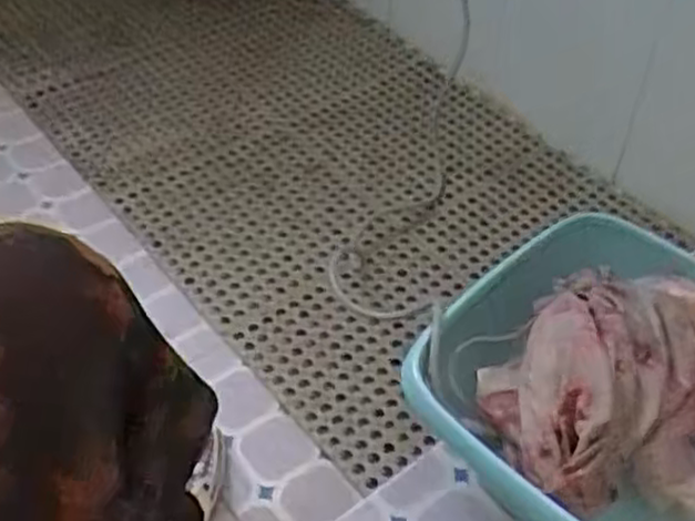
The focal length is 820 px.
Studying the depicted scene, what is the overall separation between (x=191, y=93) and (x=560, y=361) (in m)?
0.80

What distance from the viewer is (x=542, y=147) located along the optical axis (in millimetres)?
1199

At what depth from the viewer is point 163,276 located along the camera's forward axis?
3.432 feet

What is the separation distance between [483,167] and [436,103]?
0.14m

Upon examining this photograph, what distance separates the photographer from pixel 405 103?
1294mm

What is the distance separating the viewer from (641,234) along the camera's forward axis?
812 mm

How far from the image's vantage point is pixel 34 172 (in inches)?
47.71

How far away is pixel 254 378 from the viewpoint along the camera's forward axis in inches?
36.90

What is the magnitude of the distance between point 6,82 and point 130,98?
0.31 meters

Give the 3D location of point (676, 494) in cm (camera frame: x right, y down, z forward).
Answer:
(26.0, 18.5, 62.9)

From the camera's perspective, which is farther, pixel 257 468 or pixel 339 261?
pixel 339 261

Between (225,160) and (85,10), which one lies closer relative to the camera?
(225,160)

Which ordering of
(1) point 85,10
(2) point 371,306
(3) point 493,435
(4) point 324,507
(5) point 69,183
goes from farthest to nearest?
1. (1) point 85,10
2. (5) point 69,183
3. (2) point 371,306
4. (4) point 324,507
5. (3) point 493,435

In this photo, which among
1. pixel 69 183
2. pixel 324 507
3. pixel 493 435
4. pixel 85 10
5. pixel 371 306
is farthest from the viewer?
pixel 85 10

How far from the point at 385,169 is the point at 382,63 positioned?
0.820 ft

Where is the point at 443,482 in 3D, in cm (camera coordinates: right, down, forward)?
(8.6, 19.8, 72.3)

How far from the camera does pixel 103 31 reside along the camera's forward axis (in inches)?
64.64

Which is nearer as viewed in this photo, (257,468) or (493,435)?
(493,435)

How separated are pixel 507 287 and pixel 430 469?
0.652ft

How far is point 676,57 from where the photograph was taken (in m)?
0.98

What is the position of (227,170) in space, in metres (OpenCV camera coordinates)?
(-0.173, -0.131, 1.205)

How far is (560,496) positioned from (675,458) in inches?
5.98

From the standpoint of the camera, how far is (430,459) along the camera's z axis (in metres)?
0.74
